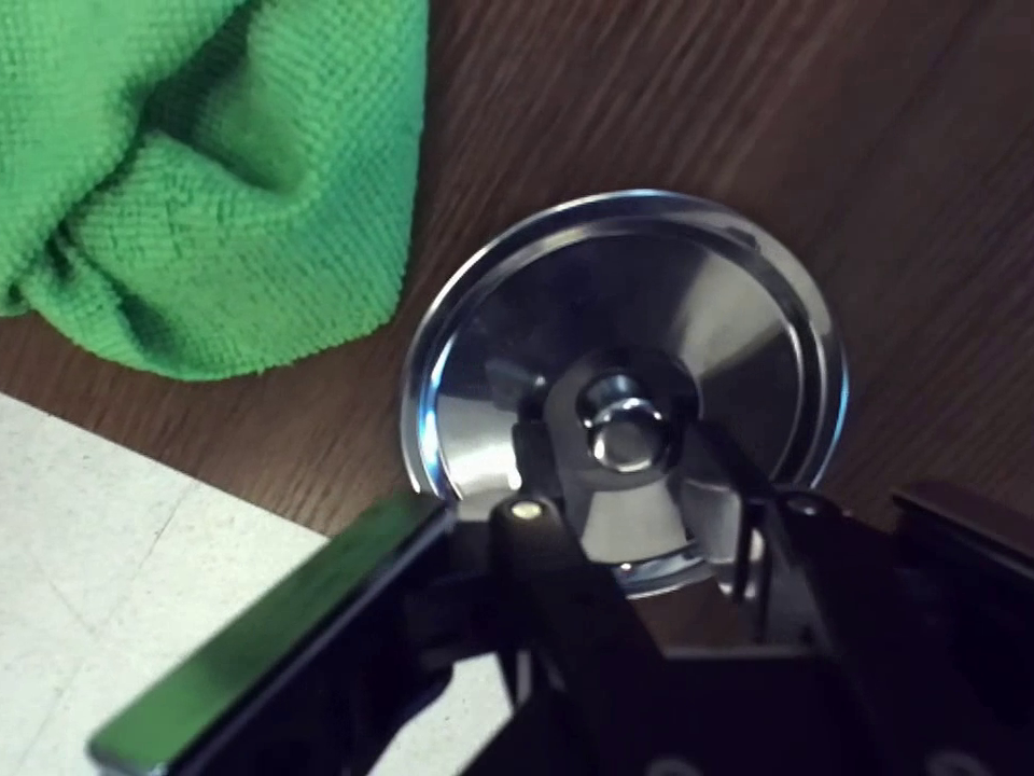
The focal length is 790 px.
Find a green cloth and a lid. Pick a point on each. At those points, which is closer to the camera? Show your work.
Green cloth: pixel (144, 154), depth ~ 13.9 cm
Lid: pixel (632, 319), depth ~ 16.5 cm
Depths: 13.9 < 16.5
Closer: green cloth
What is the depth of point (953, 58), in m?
0.149
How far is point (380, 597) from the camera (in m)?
0.102
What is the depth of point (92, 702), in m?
1.108
